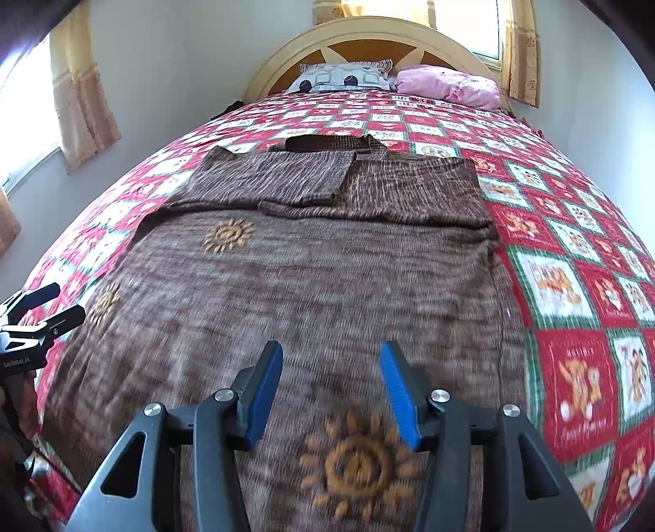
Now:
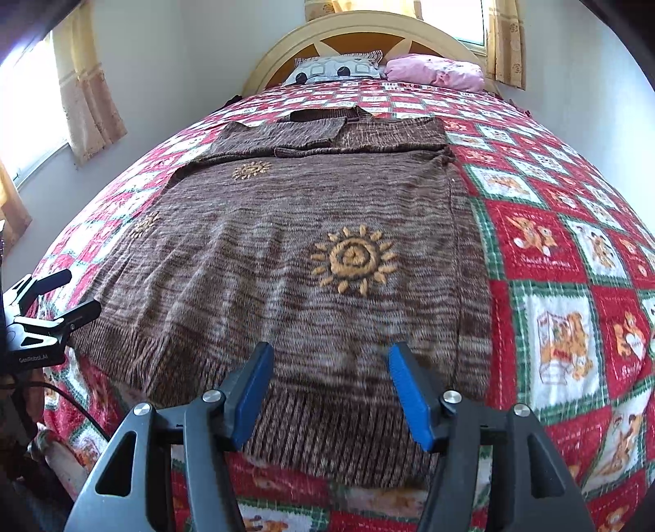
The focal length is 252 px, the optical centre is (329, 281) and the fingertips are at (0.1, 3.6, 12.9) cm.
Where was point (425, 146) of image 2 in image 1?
[464, 221]
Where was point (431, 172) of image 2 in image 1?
[476, 283]
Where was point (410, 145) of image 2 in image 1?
[444, 217]
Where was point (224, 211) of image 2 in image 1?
[187, 318]
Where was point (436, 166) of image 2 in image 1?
[481, 267]
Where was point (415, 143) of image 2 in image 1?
[451, 214]
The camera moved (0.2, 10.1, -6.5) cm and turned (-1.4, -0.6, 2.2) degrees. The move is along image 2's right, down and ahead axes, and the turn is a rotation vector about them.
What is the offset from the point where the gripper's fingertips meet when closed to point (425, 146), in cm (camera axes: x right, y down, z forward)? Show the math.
Match in image 1: (464, 221)
Lens distortion: too large to triangulate
Estimated depth ≈ 25.3 cm
Right of the camera ≈ 11.3 cm
Down from the camera ≈ -16.2 cm
From the fingertips = (right, down, depth) − fingertips = (11.3, -16.2, 25.3) − (0.1, 3.6, 12.9) = (11.2, -19.8, 12.4) cm
Between the fingers? no
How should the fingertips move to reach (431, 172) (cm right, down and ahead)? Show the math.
Match in image 1: (476, 283)
Lens distortion: too large to triangulate
Estimated depth ≈ 21.7 cm
Right of the camera ≈ 10.0 cm
Down from the camera ≈ -10.7 cm
From the fingertips = (right, down, depth) − fingertips = (10.0, -10.7, 21.7) − (0.1, 3.6, 12.9) = (9.9, -14.3, 8.8) cm
Between the fingers? no
